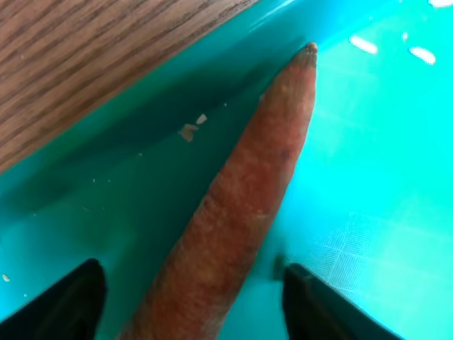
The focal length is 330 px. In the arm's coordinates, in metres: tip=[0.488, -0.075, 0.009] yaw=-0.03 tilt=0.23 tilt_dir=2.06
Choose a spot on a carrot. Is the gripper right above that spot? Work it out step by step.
Carrot: pixel (192, 294)
Spot straight below the gripper: (191, 276)
Gap right in the image ≈ 0.001 m
Gap up in the image ≈ 0.001 m
Image right, in the arm's axes = (cos(yaw), sin(yaw)) = (cos(-0.03), sin(-0.03)) = (1.000, -0.030)
Image up, in the arm's axes = (-sin(yaw), cos(yaw)) = (0.030, 1.000)
Move = gap right * image right + gap up * image up = 0.001 * (1.000, -0.030) + 0.001 * (0.030, 1.000) = (0.001, 0.001) m
Target = tip + move = (0.488, -0.075) + (0.001, 0.001) = (0.489, -0.074) m
Distance to move = sqrt(0.001^2 + 0.001^2) = 0.001 m
Lined up (within 0.02 m)? 0.001 < 0.02, so yes
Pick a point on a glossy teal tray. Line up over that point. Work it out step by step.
Glossy teal tray: pixel (394, 220)
Spot straight below the gripper: (191, 276)
Gap right in the image ≈ 0.059 m
Gap up in the image ≈ 0.017 m
Image right, in the arm's axes = (cos(yaw), sin(yaw)) = (cos(-0.03), sin(-0.03)) = (1.000, -0.030)
Image up, in the arm's axes = (-sin(yaw), cos(yaw)) = (0.030, 1.000)
Move = gap right * image right + gap up * image up = 0.059 * (1.000, -0.030) + 0.017 * (0.030, 1.000) = (0.060, 0.015) m
Target = tip + move = (0.488, -0.075) + (0.060, 0.015) = (0.548, -0.060) m
Distance to move = sqrt(0.060^2 + 0.015^2) = 0.062 m
Lined up to begin with (within 0.02 m)? 0.062 >= 0.02, so no
